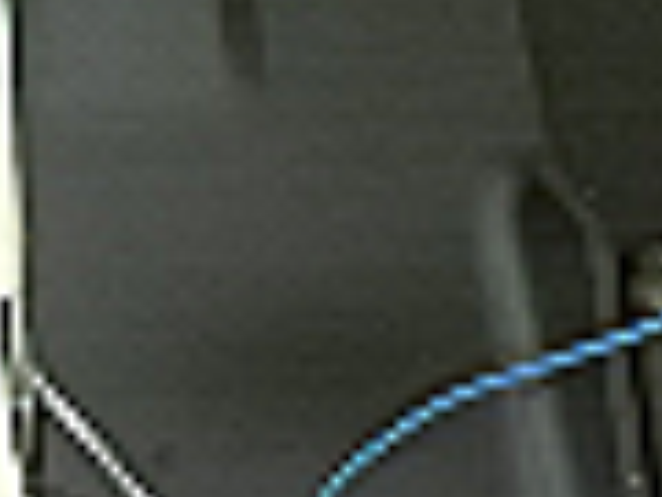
- distance camera to pixel <634, 381>: 38.8 cm
- depth to pixel <336, 392>: 41.9 cm
- camera depth of pixel <601, 469>: 39.4 cm
